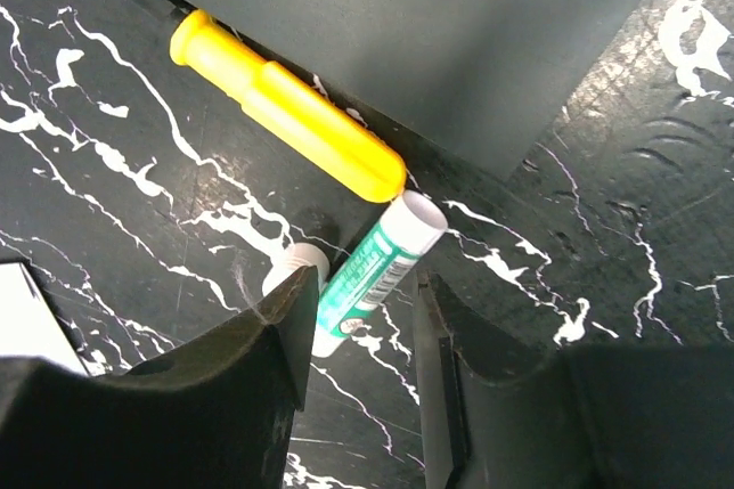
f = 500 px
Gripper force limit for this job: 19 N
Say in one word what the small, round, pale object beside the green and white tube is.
Cap
how much to nudge the hand left or right for the spot at (418, 21)
0.6 inches to the right
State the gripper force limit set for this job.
19 N
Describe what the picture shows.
Two dark gripper fingers reach towards a tube on a marble-patterned surface, with a small cap, a thick handle and a flat dark panel nearby.
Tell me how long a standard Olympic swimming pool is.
A standard Olympic swimming pool is 50 metres long.
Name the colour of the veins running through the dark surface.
White
gripper axis vs the spot at (285, 107): inside 0.7 inches?
No
